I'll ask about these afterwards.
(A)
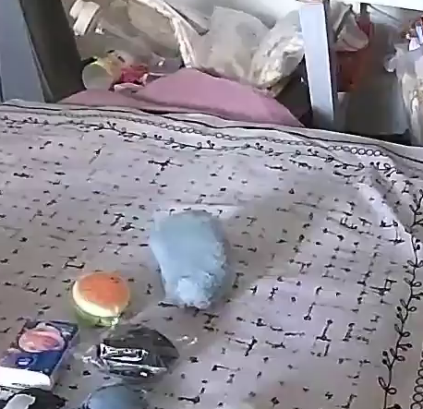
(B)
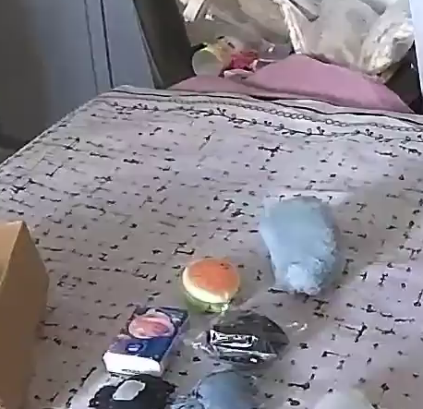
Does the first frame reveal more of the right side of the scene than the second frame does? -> yes
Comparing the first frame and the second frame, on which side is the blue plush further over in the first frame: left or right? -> left
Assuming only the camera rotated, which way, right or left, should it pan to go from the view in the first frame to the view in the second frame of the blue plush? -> left
